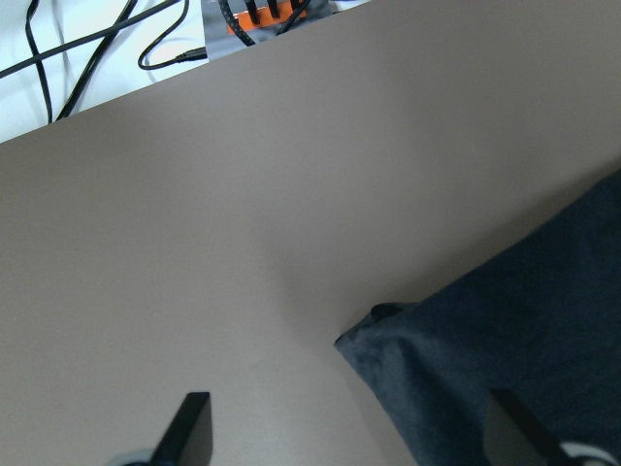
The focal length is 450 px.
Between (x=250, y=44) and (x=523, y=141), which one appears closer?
(x=523, y=141)

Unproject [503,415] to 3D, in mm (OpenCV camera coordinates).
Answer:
(51, 47, 119)

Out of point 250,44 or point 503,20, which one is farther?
point 250,44

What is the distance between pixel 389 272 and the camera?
0.822 ft

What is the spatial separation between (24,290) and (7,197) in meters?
0.064

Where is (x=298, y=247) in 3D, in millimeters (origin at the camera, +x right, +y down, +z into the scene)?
(-7, 7, 259)

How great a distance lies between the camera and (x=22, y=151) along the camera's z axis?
0.292 metres

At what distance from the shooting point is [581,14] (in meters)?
0.270

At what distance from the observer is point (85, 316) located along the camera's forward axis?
0.865 ft

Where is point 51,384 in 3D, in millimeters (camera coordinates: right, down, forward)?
(-147, 85, 256)

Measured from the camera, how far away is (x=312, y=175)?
268 mm

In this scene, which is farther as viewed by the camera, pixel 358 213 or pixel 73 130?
pixel 73 130

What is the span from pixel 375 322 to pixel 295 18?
21.6 cm

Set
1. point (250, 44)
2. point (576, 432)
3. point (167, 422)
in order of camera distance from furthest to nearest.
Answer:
point (250, 44), point (167, 422), point (576, 432)

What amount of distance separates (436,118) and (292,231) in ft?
0.354

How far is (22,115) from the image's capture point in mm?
363

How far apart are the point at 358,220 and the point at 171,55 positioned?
8.18 inches

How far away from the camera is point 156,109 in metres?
0.288

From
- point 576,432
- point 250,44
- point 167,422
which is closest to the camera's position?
point 576,432

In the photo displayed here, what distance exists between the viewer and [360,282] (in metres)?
0.251

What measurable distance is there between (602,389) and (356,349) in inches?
4.65

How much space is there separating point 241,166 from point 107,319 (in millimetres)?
119

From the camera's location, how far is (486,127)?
10.32 inches
